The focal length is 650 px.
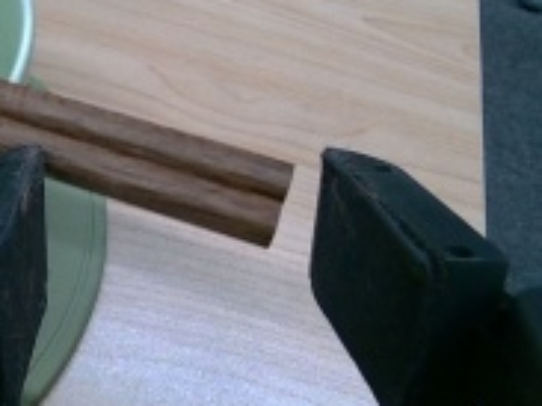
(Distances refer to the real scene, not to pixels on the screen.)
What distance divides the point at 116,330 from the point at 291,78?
11.5cm

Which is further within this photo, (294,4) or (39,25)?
(294,4)

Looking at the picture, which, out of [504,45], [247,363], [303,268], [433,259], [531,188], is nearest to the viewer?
[433,259]

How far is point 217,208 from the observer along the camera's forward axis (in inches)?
3.62

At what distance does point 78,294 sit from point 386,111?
12.9 cm

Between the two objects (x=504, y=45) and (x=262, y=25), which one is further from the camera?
(x=504, y=45)

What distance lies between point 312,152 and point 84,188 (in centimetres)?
13.0

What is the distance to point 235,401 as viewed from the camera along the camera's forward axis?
6.40 inches

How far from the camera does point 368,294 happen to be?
0.09 meters

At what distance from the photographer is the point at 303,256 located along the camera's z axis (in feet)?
0.63

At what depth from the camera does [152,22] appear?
23.5 centimetres

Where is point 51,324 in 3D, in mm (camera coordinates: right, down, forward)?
(-55, 31, 155)

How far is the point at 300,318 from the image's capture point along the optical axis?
181 mm

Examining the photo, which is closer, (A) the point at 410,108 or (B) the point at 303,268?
(B) the point at 303,268

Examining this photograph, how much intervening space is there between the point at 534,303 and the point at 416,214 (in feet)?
0.05

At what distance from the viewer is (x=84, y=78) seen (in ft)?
0.69

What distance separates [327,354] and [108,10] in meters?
0.15

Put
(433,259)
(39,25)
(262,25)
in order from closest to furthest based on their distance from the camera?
(433,259) → (39,25) → (262,25)

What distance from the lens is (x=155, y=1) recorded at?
0.24m

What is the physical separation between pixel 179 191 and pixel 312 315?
9.9 centimetres

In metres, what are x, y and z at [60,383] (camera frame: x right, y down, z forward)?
(-0.051, 0.044, 0.152)

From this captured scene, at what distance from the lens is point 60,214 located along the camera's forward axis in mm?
173

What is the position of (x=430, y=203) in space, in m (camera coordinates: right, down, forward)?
(0.020, 0.000, 0.088)
